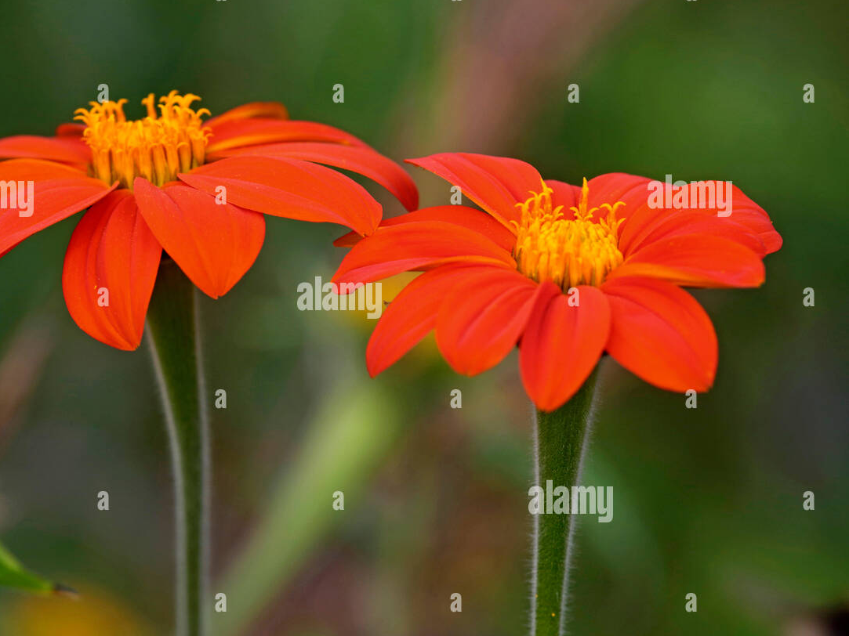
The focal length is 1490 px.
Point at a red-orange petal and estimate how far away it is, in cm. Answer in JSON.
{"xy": [342, 160], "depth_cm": 21.3}
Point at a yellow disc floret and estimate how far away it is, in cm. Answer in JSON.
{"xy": [145, 139], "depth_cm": 21.8}
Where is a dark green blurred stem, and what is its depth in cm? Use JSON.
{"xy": [185, 433], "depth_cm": 22.3}
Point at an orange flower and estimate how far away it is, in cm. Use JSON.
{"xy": [144, 200], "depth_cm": 19.9}
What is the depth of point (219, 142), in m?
0.23
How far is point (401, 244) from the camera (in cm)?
19.8
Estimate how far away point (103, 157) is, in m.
0.22
